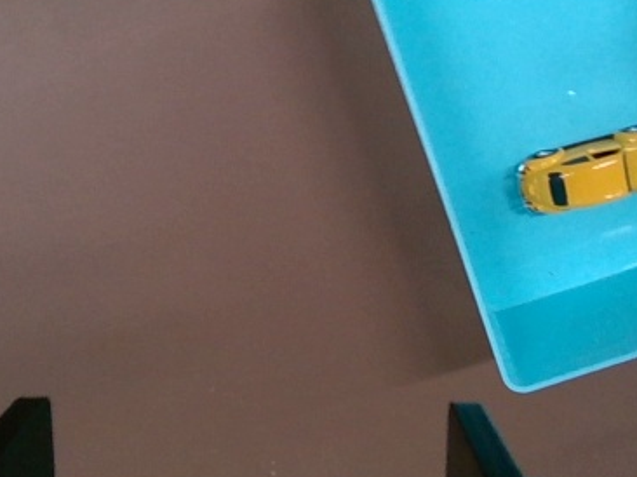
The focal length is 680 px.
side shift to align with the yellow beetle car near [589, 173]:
21.8cm to the right
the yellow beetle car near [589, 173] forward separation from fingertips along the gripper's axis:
31.7cm
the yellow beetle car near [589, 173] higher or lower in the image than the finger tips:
higher
